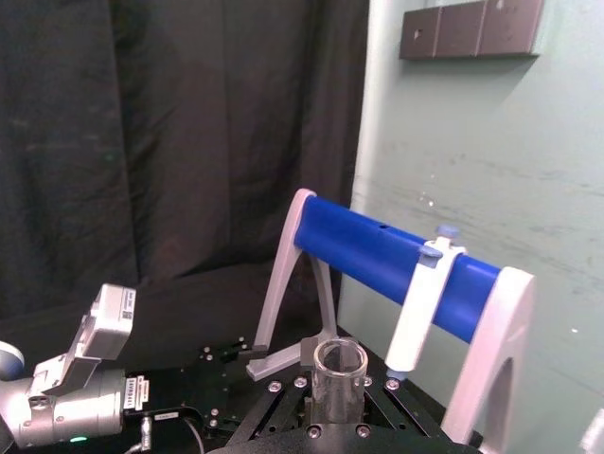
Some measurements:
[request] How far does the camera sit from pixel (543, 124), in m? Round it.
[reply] The depth is 0.62 metres.
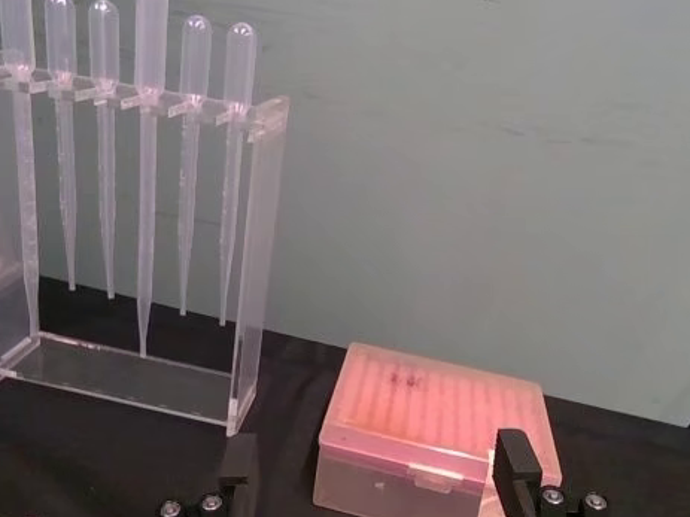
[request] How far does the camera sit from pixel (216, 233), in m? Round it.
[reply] The depth is 0.78 metres.
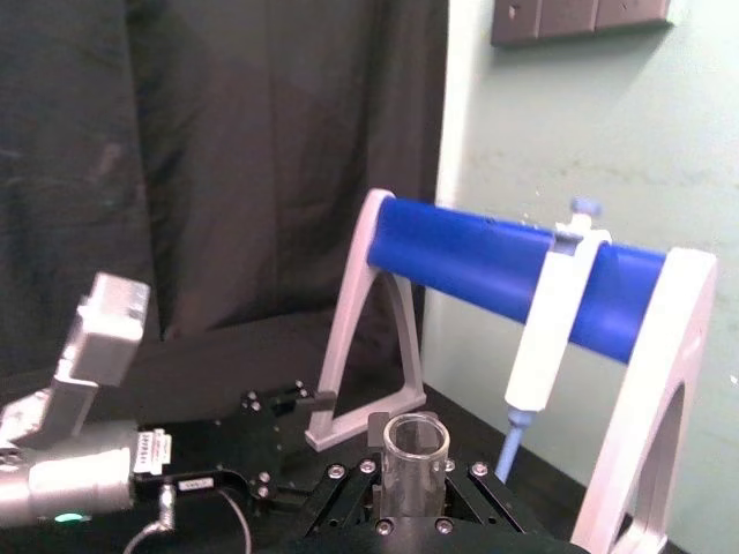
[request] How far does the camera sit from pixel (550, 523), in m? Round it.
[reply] The depth is 0.42 metres.
